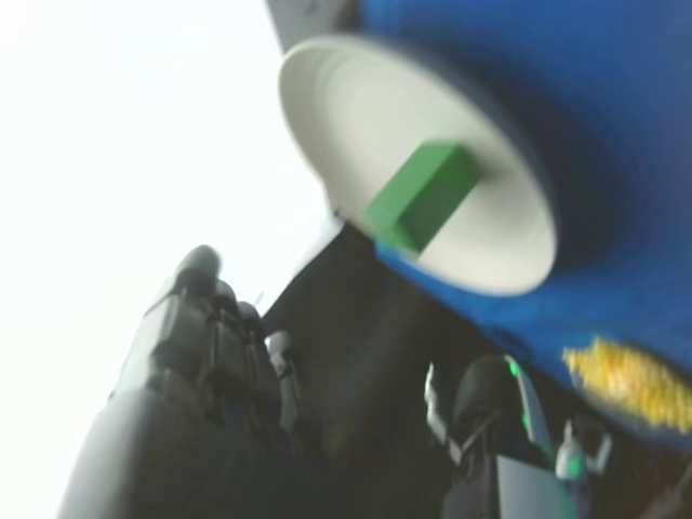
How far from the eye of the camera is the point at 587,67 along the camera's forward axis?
115 mm

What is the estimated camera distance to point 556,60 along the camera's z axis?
0.392 ft

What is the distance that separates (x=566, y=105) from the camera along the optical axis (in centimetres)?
13.0

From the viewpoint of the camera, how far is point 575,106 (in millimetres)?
128
